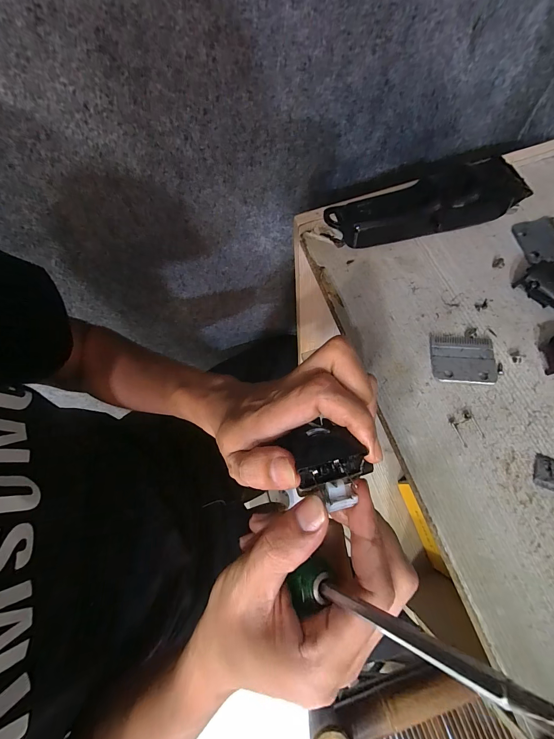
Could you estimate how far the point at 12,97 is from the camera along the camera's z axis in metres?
0.263

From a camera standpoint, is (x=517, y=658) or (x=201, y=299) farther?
(x=201, y=299)

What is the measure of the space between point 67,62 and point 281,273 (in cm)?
36.5

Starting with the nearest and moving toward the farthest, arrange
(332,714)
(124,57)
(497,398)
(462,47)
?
(497,398), (124,57), (462,47), (332,714)

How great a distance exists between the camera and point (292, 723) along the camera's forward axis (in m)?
1.051

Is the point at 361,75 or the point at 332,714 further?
the point at 332,714

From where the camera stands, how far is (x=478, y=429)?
0.213 m

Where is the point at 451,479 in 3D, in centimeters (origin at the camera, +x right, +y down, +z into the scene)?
(12.0, 7.5, 20.3)

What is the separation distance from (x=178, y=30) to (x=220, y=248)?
235 mm

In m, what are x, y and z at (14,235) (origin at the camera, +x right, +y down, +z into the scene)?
(-0.305, -0.156, 0.363)

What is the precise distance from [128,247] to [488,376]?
17.44 inches

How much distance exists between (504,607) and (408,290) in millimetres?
229

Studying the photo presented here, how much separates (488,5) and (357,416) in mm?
456

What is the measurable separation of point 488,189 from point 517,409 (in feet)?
0.604

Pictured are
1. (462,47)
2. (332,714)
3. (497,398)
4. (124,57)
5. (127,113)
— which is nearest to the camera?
(497,398)

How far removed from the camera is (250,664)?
0.475ft

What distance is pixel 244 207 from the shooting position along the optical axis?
1.389 ft

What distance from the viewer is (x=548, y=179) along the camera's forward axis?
293mm

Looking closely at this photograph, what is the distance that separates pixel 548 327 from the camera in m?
0.238

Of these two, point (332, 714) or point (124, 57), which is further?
point (332, 714)

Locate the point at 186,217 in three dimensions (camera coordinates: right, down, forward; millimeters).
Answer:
(-119, -202, 408)

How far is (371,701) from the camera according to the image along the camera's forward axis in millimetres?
502

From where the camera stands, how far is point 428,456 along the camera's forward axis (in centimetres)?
21.0
